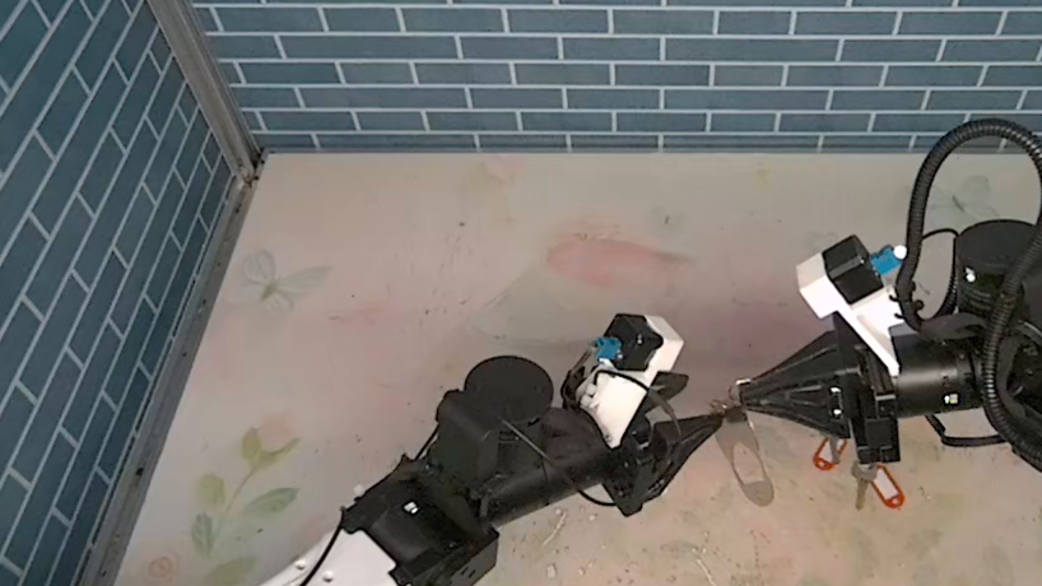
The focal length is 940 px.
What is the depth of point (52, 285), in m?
0.879
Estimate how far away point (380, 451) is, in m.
0.957
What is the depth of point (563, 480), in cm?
65.2
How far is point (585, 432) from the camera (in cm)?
66.6
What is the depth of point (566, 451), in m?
0.652
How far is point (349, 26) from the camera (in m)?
1.112
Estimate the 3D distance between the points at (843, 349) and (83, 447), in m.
0.761
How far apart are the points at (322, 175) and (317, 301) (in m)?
0.215
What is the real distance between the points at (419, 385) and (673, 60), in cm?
48.9
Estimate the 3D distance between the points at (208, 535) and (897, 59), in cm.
92.4
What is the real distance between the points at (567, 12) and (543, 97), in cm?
13.9
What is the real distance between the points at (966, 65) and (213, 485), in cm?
97.6
